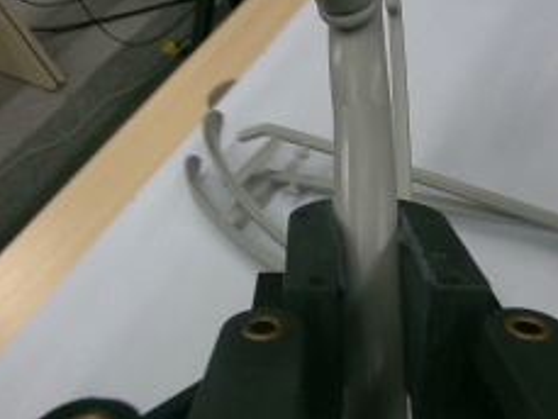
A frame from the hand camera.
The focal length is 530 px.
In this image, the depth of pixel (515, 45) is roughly 17.6 inches.
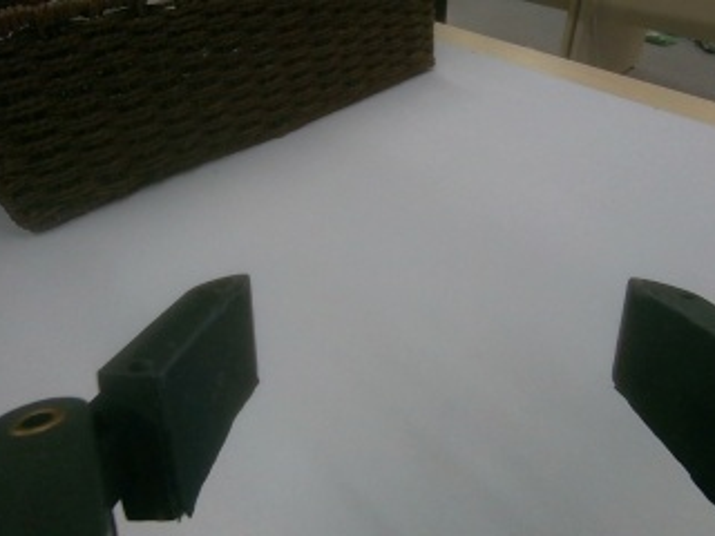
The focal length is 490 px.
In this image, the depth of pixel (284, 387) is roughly 8.9 inches.
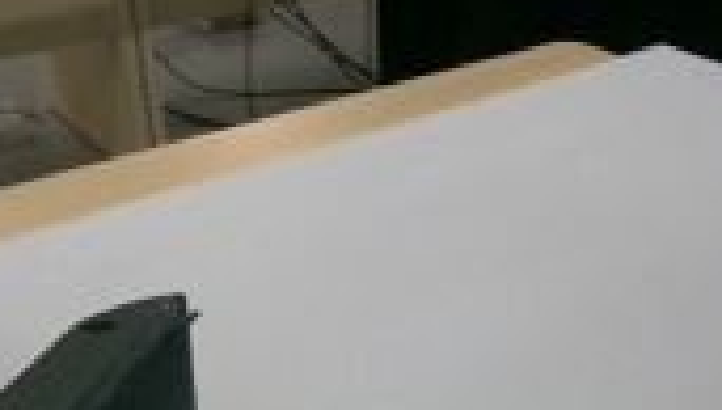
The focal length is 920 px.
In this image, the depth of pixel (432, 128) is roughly 22.1 inches.
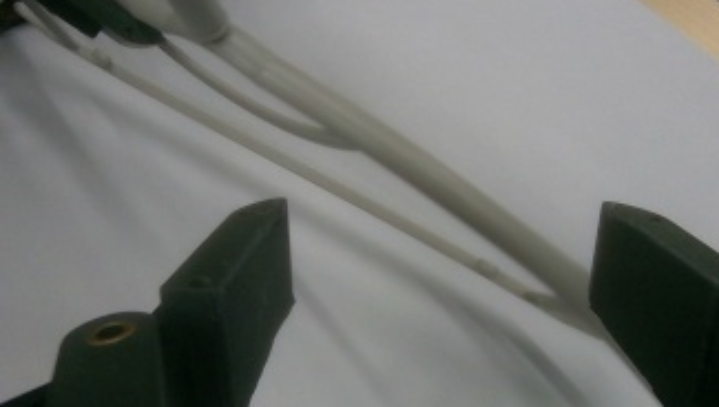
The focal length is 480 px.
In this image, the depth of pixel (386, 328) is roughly 9.4 inches.
